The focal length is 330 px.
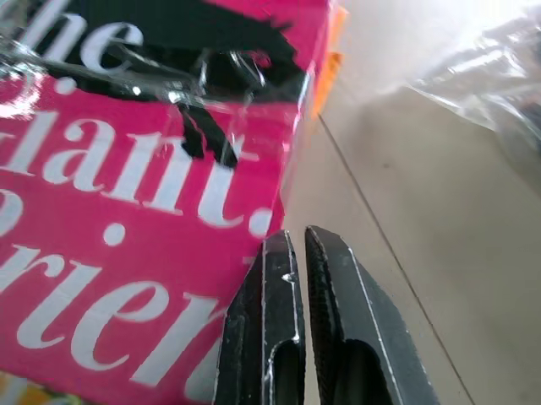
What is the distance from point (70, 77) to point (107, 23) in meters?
0.025

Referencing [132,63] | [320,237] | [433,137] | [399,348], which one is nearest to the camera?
[399,348]

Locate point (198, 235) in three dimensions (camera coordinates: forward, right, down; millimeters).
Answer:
(102, -21, 10)

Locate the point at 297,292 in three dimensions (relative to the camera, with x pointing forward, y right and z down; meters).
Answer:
(0.069, 0.006, 0.018)

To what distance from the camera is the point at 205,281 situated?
0.097 metres

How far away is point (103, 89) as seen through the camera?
0.388 ft

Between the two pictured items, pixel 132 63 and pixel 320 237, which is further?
pixel 132 63

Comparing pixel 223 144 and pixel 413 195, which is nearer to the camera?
pixel 223 144

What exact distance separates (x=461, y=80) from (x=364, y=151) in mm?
57

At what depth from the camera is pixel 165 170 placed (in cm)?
10.9

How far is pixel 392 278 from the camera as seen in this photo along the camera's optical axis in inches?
5.55

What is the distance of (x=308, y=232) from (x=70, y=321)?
7.4 centimetres

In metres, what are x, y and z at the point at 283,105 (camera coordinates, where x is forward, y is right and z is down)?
(0.112, 0.006, -0.033)

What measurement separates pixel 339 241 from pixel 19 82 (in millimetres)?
125

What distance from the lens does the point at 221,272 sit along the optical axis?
97mm

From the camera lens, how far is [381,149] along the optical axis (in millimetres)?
159

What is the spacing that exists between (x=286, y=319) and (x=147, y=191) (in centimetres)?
6.6

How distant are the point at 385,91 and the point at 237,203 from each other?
0.112 m

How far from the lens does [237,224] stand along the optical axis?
0.102 meters

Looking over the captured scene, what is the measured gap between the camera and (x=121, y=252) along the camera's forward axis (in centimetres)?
10.2

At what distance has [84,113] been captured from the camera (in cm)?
11.6

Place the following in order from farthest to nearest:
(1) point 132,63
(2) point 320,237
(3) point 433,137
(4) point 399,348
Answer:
(3) point 433,137 → (1) point 132,63 → (2) point 320,237 → (4) point 399,348

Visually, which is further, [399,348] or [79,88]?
[79,88]
